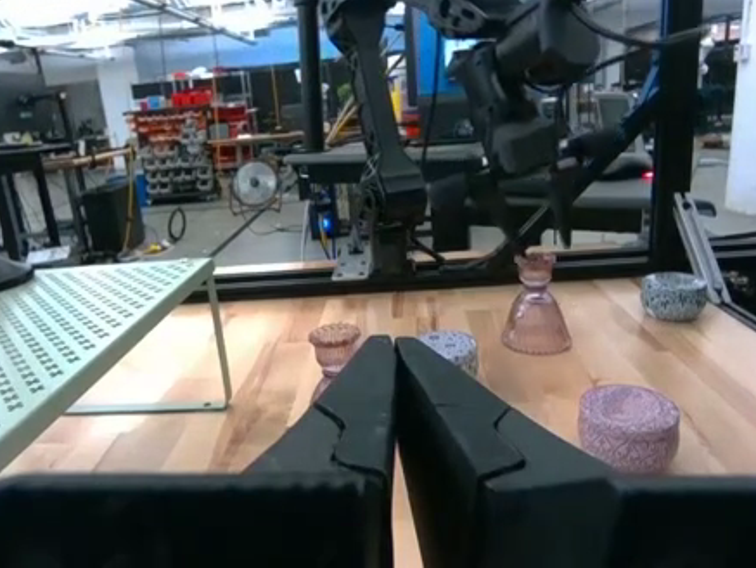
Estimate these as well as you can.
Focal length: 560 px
How far ahead along the tool axis is the lilac puck at pixel [627, 414] from the TCP?
0.224 meters
left or right to line up w/ the lilac puck at pixel [627, 414]?
Right
